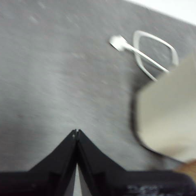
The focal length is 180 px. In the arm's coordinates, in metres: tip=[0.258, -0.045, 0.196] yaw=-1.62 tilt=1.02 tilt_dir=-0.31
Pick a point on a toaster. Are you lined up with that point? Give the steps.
Toaster: at (171, 118)
Spot straight below the gripper: (29, 182)
Error right in the image ≈ 0.202 m
Error up in the image ≈ 0.094 m
Image right, in the arm's axes = (cos(yaw), sin(yaw)) = (cos(-1.62), sin(-1.62)) = (-0.049, -0.999)
Image up, in the arm's axes = (-sin(yaw), cos(yaw)) = (0.999, -0.049)
Move = error right × image right + error up × image up = 0.202 × (-0.049, -0.999) + 0.094 × (0.999, -0.049) = (0.084, -0.206) m
New position = tip + move = (0.258, -0.045) + (0.084, -0.206) = (0.342, -0.251) m
Length of the move = √(0.084² + (-0.206)²) = 0.222 m
Lined up (within 0.02 m)? 0.222 ≥ 0.02, so no
